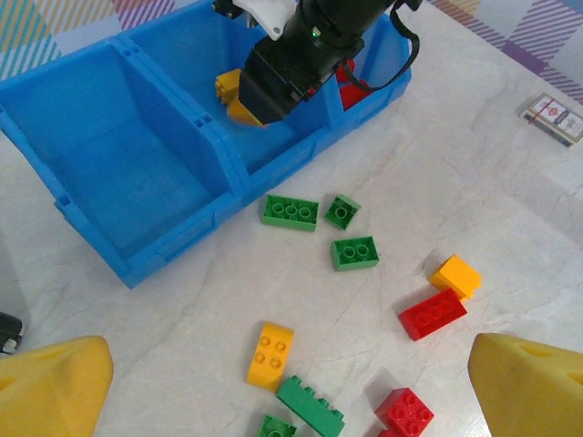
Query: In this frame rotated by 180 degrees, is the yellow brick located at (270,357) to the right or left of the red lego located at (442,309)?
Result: right
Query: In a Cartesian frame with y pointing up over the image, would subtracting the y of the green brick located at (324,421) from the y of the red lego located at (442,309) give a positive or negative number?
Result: positive
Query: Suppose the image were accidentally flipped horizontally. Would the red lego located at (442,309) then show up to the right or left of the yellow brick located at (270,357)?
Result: left
